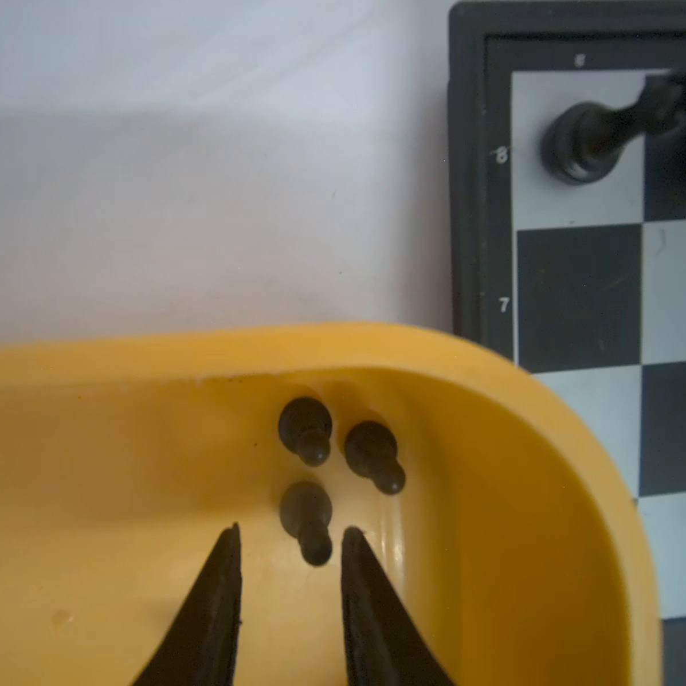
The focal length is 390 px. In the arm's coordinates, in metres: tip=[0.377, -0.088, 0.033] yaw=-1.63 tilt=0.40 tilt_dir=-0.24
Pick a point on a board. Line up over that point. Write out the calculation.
Board: pixel (628, 281)
Going straight down, the gripper lands at: (285, 519)
Gap right in the picture: about 0.092 m
Gap up in the picture: about 0.062 m
Picture right, in the arm's axes = (cos(yaw), sin(yaw)) = (cos(-1.63), sin(-1.63)) = (-0.059, -0.998)
Picture up, in the arm's axes = (-sin(yaw), cos(yaw)) = (0.998, -0.059)
Move = gap right * picture right + gap up * picture up = 0.092 * (-0.059, -0.998) + 0.062 * (0.998, -0.059) = (0.056, -0.095) m
Target = tip + move = (0.377, -0.088) + (0.056, -0.095) = (0.433, -0.183) m
Distance to move = sqrt(0.056^2 + (-0.095)^2) = 0.110 m
Lined up before moving (within 0.02 m)? 0.110 >= 0.02, so no
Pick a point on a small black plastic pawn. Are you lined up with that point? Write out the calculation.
Small black plastic pawn: pixel (304, 419)
Going straight down, the gripper lands at: (285, 519)
Gap right in the picture: about 0.005 m
Gap up in the picture: about 0.026 m
Picture right, in the arm's axes = (cos(yaw), sin(yaw)) = (cos(-1.63), sin(-1.63)) = (-0.059, -0.998)
Picture up, in the arm's axes = (-sin(yaw), cos(yaw)) = (0.998, -0.059)
Move = gap right * picture right + gap up * picture up = 0.005 * (-0.059, -0.998) + 0.026 * (0.998, -0.059) = (0.026, -0.007) m
Target = tip + move = (0.377, -0.088) + (0.026, -0.007) = (0.403, -0.095) m
Distance to move = sqrt(0.026^2 + (-0.007)^2) = 0.027 m
Lined up (within 0.02 m)? 0.027 >= 0.02, so no
